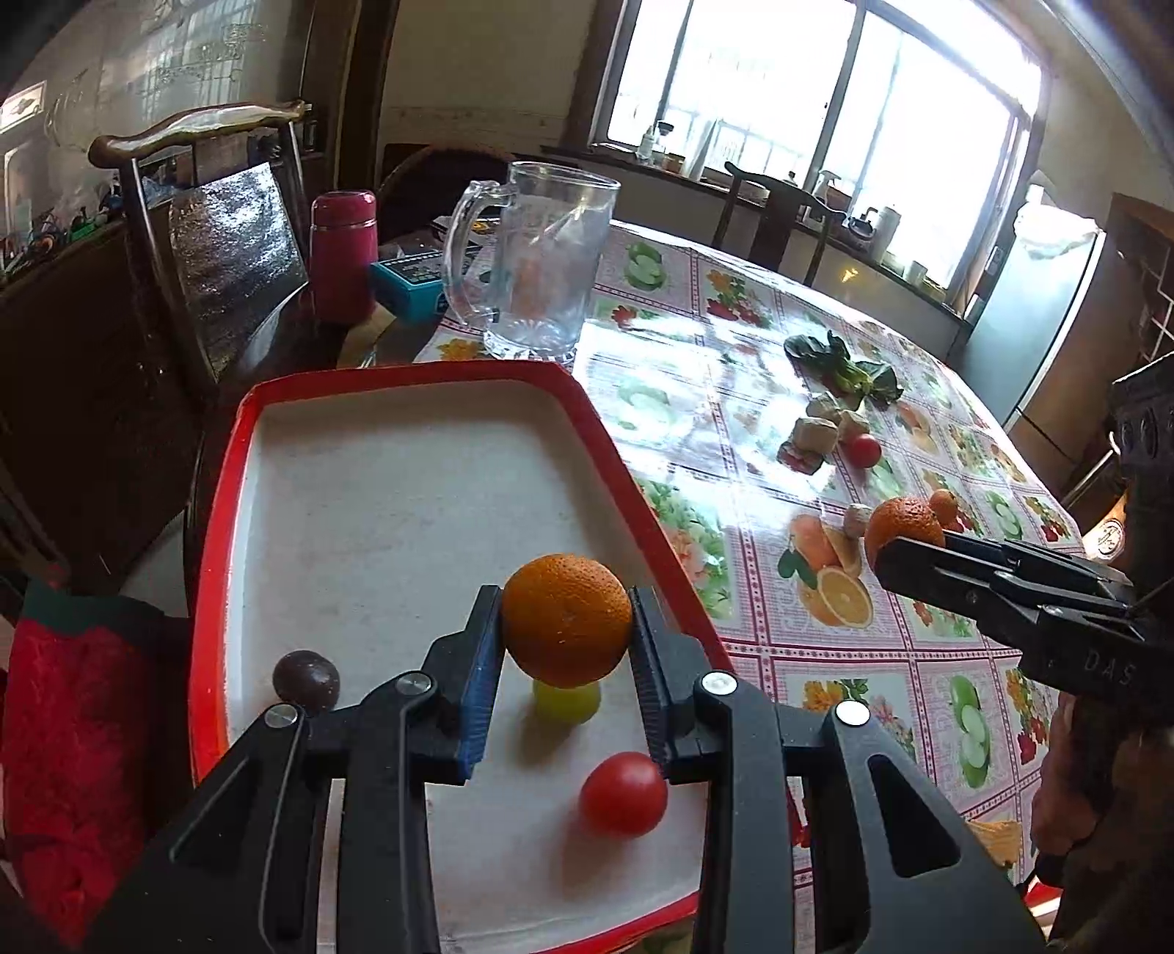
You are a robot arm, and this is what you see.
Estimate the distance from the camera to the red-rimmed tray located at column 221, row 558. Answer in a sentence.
It's 15.7 centimeters away.
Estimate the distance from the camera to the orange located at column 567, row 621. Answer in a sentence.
It's 10.1 centimeters away.
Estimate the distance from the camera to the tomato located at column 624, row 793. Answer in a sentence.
It's 12.3 centimeters away.
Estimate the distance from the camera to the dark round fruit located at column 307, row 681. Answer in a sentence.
It's 13.4 centimeters away.
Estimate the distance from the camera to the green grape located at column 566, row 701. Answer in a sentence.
It's 15.2 centimeters away.
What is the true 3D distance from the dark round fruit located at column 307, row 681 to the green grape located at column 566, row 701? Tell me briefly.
Around 9.6 centimeters.
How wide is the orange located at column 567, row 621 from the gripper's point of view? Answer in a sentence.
I'd estimate 3.1 centimeters.
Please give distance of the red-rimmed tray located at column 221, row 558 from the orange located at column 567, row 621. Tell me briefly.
16.4 centimeters or so.
